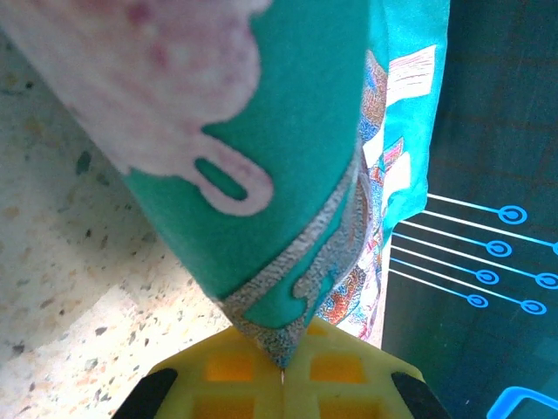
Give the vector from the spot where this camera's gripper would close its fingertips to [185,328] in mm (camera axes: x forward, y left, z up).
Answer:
(21, 33, -6)

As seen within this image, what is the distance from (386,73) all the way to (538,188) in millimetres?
171

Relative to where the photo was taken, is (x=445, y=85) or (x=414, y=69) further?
(x=445, y=85)

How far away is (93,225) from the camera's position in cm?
7.8

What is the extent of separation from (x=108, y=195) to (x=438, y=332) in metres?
0.399

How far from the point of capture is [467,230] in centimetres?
27.4

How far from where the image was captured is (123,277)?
0.290 ft

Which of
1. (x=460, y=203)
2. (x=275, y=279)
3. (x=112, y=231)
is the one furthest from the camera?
(x=460, y=203)

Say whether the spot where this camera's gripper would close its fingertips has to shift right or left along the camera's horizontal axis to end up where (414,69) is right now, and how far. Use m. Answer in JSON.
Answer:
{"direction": "right", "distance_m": 0.058}

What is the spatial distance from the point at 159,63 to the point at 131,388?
3.88 inches

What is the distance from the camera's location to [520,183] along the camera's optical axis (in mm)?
228

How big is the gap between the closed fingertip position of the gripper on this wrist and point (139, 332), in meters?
0.042

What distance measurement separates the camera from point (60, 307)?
77 mm

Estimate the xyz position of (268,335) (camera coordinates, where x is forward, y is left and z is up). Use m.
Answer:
(0.067, 0.002, -0.025)

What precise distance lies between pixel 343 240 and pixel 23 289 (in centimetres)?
6.6

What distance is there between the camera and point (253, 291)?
61 mm

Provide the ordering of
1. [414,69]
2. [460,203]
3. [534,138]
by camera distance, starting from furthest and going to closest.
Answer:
[460,203] → [534,138] → [414,69]

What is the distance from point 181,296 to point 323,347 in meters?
0.055

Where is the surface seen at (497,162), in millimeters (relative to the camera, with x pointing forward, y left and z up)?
(228, -148, 31)

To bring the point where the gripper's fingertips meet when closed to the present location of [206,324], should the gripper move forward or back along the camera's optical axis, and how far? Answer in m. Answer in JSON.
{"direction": "forward", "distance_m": 0.030}

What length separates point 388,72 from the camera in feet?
0.417

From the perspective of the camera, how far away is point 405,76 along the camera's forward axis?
0.147 metres

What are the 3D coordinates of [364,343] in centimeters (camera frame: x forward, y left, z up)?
(7.3, -1.8, -2.9)

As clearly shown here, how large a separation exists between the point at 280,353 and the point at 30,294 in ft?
0.177

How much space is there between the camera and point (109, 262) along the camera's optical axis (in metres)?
0.084

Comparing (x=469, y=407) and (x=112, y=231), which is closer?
(x=112, y=231)

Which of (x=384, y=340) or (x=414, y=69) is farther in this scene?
(x=384, y=340)
